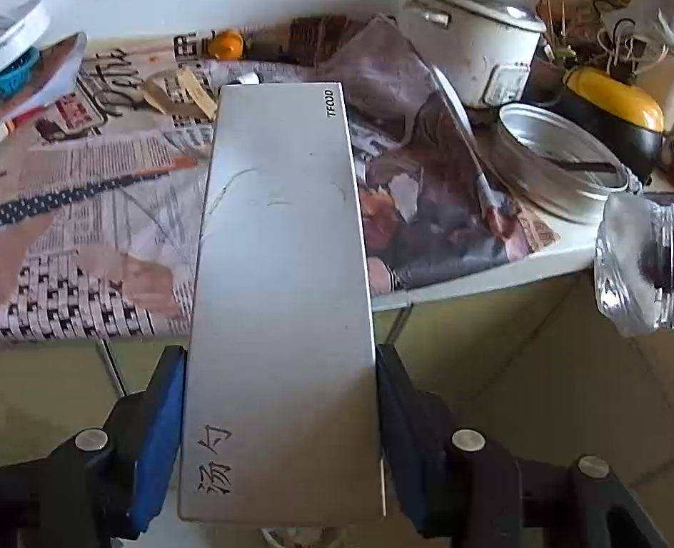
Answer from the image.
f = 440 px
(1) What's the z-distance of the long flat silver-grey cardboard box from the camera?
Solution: 11.7 centimetres
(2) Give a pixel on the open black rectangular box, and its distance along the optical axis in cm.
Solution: not in the image
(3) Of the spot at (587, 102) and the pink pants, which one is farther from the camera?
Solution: pink pants not visible
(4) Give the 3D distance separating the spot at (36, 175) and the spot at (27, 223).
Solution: 8.3 centimetres
